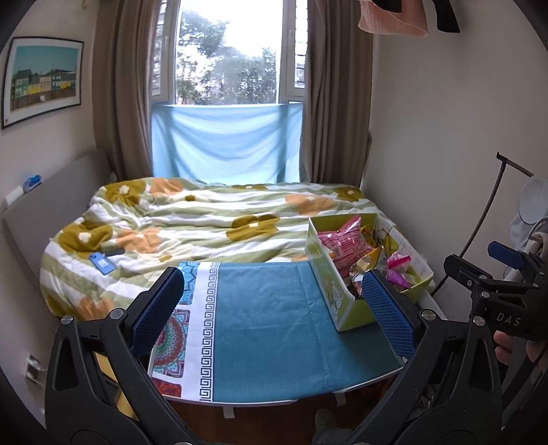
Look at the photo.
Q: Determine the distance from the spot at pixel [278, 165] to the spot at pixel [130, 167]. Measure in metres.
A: The real-world distance between the spot at pixel [278, 165] and the spot at pixel [130, 167] is approximately 1.20 m.
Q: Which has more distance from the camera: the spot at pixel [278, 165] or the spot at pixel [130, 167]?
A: When the spot at pixel [130, 167] and the spot at pixel [278, 165] are compared by camera distance, the farther is the spot at pixel [278, 165].
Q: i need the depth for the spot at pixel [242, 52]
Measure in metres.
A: The spot at pixel [242, 52] has a depth from the camera of 1.37 m.
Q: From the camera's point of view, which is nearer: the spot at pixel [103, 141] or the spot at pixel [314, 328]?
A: Of the two, the spot at pixel [103, 141] and the spot at pixel [314, 328], the one nearest the camera is the spot at pixel [314, 328].
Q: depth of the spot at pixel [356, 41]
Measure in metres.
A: By my estimate, the spot at pixel [356, 41] is 1.19 m from the camera.
